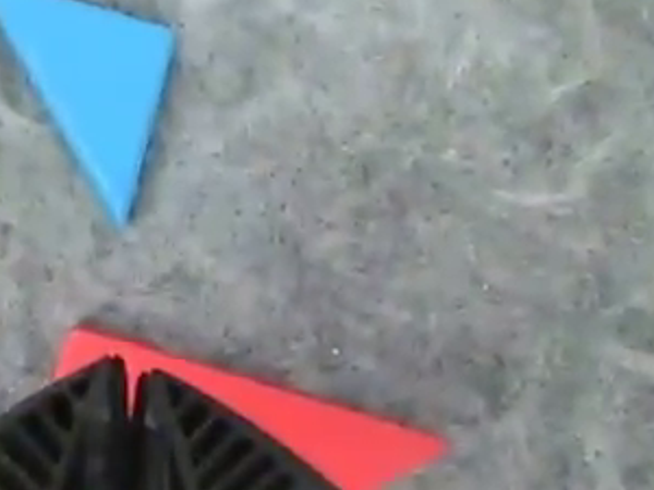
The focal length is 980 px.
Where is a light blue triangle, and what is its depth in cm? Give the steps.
Location: (94, 62)
Edges: (44, 101), (166, 28)
Size in the image = sqrt((166 - 44)**2 + (101 - 28)**2) = 142 px
Actual size ~ 2.4 cm
Depth = focal length * actual size / size in the image = 980 * 2.4 / 142 = 16.6 cm
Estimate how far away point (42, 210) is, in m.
0.170
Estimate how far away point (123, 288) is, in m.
0.172
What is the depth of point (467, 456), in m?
0.178
